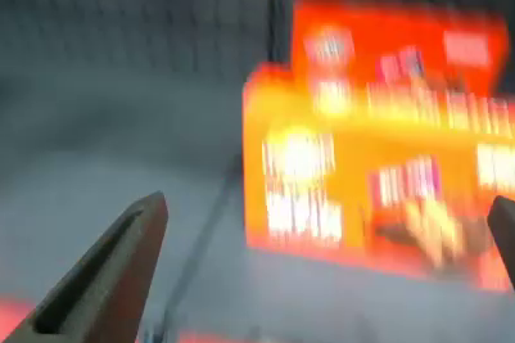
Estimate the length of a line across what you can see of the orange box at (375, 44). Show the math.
True span ≈ 18.9 cm
Edges: (293, 38), (507, 55)
Span in the image = √((507 - 293)² + (55 - 38)²) = 215 px
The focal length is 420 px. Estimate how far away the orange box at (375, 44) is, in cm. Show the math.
Distance from the camera = focal length · true span / span in the image = 420 · 18.9 / 215 = 36.9 cm
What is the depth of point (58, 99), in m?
0.418
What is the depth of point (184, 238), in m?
0.292
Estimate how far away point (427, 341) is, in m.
0.247
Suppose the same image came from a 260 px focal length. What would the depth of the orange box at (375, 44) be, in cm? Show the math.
Distance from the camera = focal length · true span / span in the image = 260 · 18.9 / 215 = 22.9 cm
